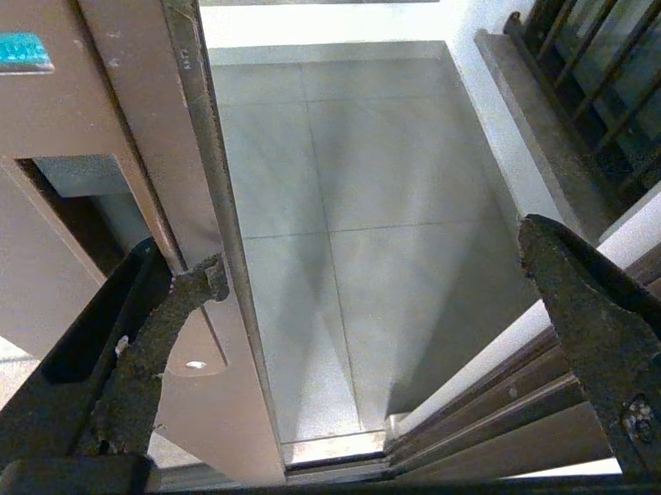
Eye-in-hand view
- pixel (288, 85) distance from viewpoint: 62 in
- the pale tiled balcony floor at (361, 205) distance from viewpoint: 53 in
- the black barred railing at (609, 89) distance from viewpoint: 41 in
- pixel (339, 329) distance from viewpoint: 47 in
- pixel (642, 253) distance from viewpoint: 12 in
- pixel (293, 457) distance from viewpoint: 41 in
